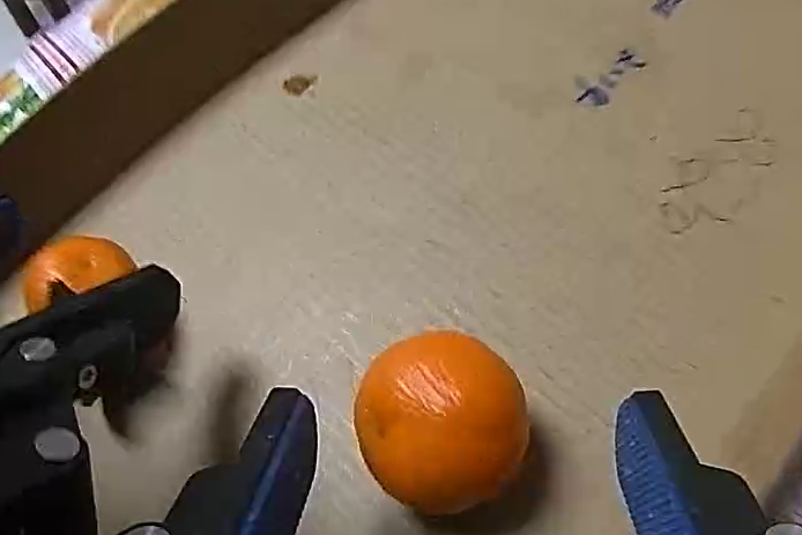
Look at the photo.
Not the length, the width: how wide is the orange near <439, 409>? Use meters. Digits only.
0.033
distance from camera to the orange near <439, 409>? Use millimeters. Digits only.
128
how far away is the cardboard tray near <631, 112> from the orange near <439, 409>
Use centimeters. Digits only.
11.4
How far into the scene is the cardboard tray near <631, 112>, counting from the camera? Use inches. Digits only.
8.0
